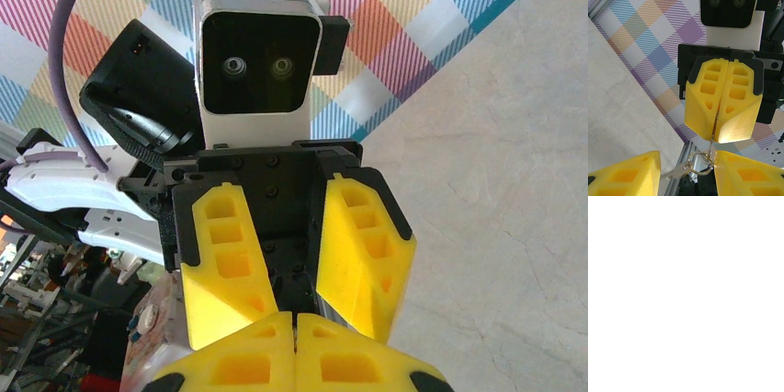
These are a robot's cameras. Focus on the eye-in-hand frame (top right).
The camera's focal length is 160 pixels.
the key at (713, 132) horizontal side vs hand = right
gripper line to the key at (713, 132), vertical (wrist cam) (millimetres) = 14 up
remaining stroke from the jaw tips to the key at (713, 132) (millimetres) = 6
